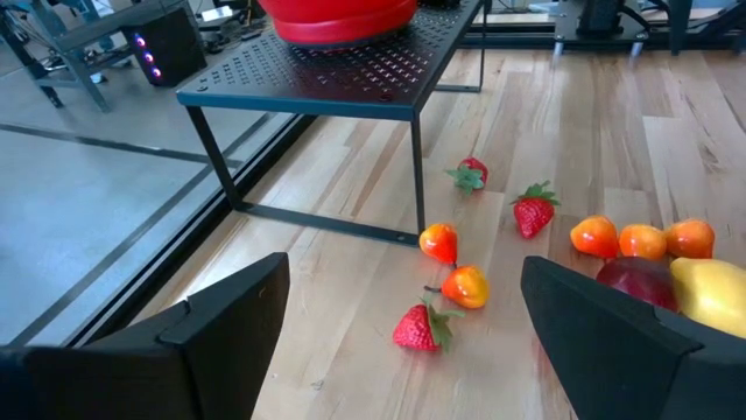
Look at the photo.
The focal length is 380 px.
The side of the image the strawberry at 534,203 must move toward to reach the black perforated metal stand at 374,81 is the left.
In image terms, the vertical direction the black perforated metal stand at 374,81 must move to reach the strawberry at 534,203 is down.
